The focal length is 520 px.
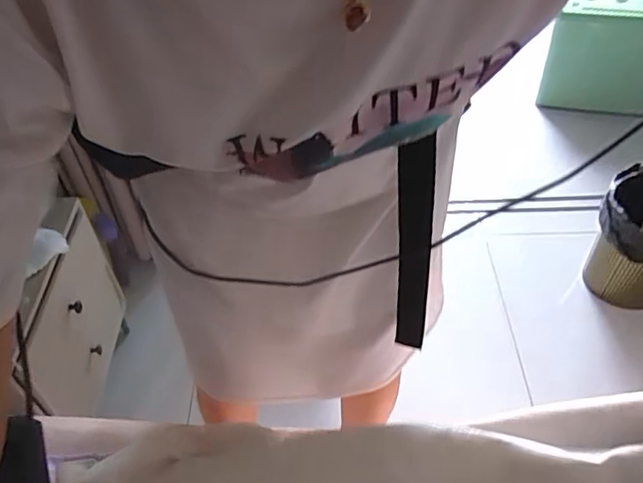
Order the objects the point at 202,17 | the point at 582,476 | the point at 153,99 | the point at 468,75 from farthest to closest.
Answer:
the point at 582,476 → the point at 468,75 → the point at 153,99 → the point at 202,17

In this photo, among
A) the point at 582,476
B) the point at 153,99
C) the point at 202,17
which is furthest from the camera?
the point at 582,476

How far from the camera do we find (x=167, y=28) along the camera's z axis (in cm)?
23.0

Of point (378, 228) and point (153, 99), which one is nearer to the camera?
point (153, 99)

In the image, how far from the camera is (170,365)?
1.312 m

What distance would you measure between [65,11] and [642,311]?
1.500 meters

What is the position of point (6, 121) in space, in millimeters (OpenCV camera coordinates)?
(-138, -51, 227)

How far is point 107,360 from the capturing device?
113.7 centimetres

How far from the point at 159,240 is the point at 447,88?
37.3 centimetres

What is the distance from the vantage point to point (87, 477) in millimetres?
545

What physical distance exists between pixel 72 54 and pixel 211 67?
60 mm

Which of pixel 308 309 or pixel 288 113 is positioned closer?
pixel 288 113

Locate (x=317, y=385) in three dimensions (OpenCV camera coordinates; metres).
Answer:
(-0.009, 0.210, 0.730)

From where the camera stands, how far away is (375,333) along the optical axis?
664mm

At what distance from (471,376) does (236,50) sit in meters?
1.188

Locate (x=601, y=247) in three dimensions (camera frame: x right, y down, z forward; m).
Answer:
(0.678, 0.031, 1.384)

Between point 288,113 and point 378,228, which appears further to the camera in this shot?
point 378,228

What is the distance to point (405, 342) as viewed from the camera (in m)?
0.630

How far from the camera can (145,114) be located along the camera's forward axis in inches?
10.85

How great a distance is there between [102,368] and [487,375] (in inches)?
35.65

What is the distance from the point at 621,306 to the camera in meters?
1.411

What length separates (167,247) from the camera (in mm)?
574

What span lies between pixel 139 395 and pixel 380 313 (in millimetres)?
859
